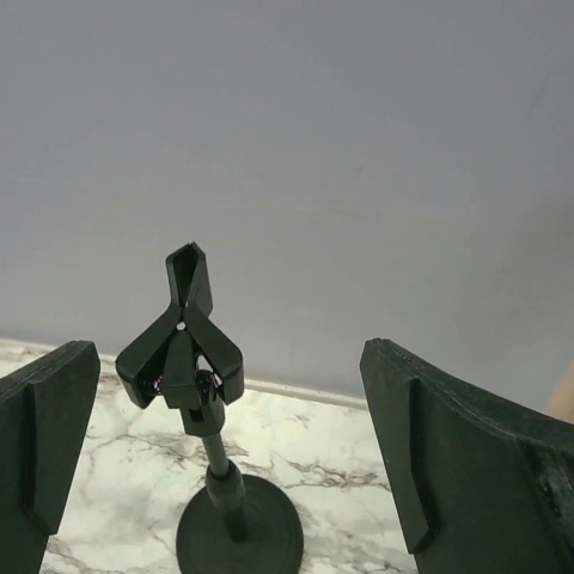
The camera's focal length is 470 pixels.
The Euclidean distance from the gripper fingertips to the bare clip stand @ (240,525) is 27.9 cm.
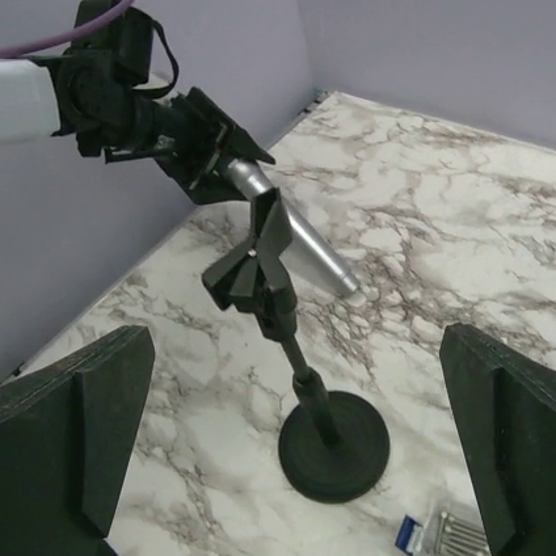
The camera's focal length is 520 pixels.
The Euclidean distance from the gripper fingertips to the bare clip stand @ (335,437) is 36.3 cm.
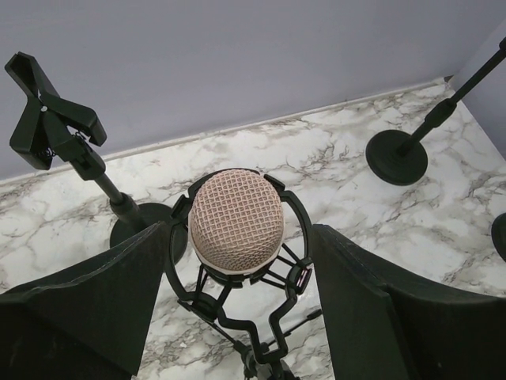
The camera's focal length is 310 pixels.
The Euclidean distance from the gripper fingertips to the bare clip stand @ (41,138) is 14.5 cm.
